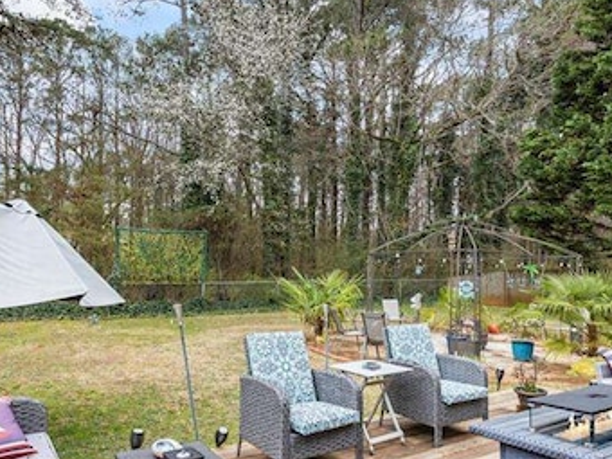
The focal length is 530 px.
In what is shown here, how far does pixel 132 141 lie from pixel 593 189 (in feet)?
36.1

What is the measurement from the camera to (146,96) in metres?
13.3

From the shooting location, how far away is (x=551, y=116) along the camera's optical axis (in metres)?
13.8

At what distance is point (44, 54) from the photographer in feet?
29.9

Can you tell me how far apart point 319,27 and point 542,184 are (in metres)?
7.02

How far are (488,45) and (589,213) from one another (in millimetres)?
4813

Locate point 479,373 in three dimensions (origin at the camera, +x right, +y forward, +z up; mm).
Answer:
(1437, 4402, -1206)

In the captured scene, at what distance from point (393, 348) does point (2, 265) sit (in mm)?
3081

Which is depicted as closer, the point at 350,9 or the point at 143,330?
the point at 143,330

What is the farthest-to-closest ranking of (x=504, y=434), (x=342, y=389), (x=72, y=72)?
(x=72, y=72) > (x=342, y=389) > (x=504, y=434)

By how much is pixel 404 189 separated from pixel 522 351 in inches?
352

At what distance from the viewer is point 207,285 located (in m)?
12.9

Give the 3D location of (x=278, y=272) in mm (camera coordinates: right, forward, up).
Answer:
(-781, 14336, -1203)

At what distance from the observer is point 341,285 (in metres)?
9.34

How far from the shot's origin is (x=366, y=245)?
1502 centimetres

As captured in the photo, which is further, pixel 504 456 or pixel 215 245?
pixel 215 245

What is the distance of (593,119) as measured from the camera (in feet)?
42.7

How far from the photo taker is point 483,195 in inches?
633

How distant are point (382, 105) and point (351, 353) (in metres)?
8.28

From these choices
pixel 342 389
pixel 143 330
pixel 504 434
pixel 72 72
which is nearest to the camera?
pixel 504 434

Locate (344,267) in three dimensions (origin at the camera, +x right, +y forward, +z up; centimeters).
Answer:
(104, 1453, -107)

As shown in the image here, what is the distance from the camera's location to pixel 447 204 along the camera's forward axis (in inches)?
648
